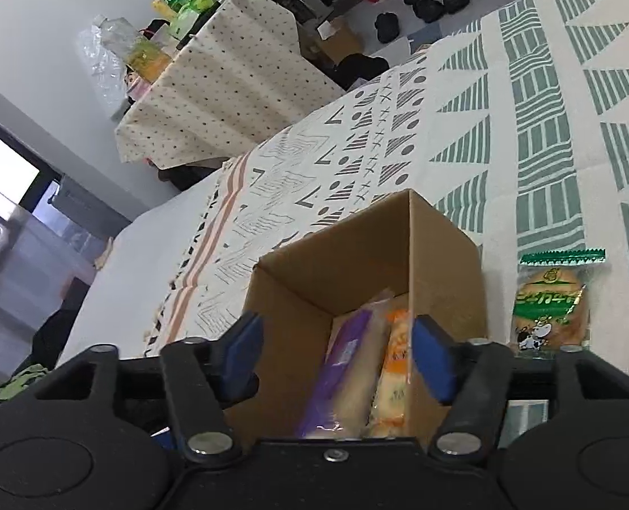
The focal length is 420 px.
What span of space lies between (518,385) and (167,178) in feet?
5.83

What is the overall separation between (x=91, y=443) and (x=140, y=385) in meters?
0.03

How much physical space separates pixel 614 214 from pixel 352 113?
1.512 feet

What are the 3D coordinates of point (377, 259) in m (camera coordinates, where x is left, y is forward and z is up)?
(-0.046, 0.306, -0.003)

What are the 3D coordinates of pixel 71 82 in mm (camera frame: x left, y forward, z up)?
(1096, 1545, 737)

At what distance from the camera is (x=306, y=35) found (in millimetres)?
2078

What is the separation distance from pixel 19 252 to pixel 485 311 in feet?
9.77

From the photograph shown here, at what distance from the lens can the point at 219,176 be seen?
895mm

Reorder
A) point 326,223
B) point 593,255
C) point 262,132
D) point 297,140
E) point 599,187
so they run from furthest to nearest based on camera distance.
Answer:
point 262,132 > point 297,140 > point 326,223 > point 599,187 > point 593,255

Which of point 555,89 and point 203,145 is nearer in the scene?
point 555,89

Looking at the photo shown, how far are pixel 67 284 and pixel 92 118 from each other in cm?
145.1

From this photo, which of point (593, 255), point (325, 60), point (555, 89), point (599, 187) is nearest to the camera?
point (593, 255)

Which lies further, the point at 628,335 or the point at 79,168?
the point at 79,168

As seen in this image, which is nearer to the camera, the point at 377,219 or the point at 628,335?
the point at 628,335

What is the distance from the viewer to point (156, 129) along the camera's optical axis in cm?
95.8

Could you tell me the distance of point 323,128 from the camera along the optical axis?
66.9cm

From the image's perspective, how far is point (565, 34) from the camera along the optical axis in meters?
0.35

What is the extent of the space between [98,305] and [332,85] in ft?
2.97

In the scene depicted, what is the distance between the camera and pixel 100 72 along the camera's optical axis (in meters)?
1.61

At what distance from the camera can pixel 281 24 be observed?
3.155 ft

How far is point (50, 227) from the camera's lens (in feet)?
8.28

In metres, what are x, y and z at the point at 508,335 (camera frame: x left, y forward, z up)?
(-0.126, 0.254, -0.055)

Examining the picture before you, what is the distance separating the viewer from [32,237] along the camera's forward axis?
95.84 inches
